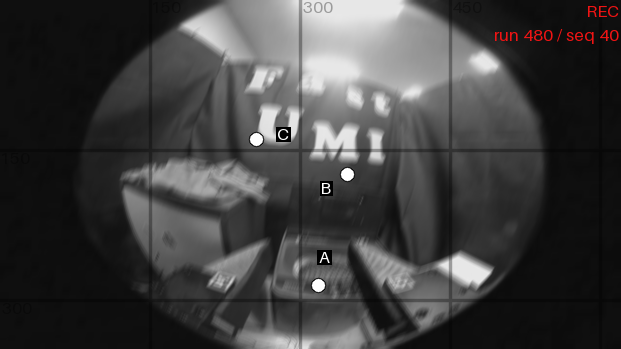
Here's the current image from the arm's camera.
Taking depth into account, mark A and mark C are 102.3 cm apart.
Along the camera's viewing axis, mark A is 32.7 cm out.
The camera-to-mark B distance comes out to 113.3 cm.
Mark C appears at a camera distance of 101.2 cm.
